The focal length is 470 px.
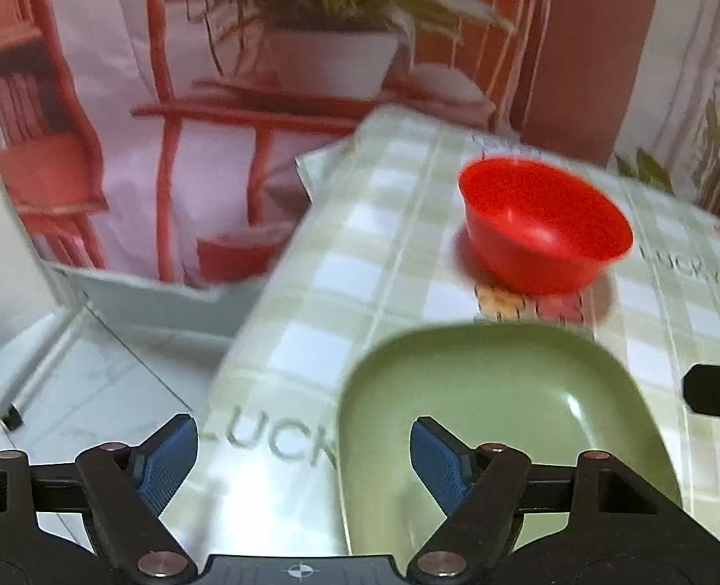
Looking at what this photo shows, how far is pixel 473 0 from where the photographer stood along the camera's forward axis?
378mm

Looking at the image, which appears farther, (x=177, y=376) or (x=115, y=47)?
(x=177, y=376)

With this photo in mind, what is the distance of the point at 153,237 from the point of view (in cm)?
60.5

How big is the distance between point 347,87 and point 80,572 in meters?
0.510

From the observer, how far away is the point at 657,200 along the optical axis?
40.0 centimetres

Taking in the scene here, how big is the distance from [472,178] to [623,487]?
239mm

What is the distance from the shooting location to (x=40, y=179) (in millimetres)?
562

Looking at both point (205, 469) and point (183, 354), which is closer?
point (205, 469)

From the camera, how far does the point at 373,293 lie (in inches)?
10.38

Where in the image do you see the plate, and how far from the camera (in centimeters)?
[494, 420], 20.7 centimeters

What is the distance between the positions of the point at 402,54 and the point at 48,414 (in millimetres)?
804

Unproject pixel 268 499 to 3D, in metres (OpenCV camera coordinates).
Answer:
(-0.035, 0.082, 0.171)

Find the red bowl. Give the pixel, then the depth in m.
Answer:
[543, 226], 0.314 m

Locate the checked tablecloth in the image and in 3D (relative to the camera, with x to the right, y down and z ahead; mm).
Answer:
(373, 238), at (9, -35, 302)

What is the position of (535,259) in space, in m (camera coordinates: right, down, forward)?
(0.096, -0.018, 0.244)

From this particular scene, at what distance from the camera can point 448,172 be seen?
0.379 meters

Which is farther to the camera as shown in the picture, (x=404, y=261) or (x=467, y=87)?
(x=467, y=87)

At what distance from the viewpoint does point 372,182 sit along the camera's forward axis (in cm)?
35.9

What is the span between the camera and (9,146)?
0.522 meters
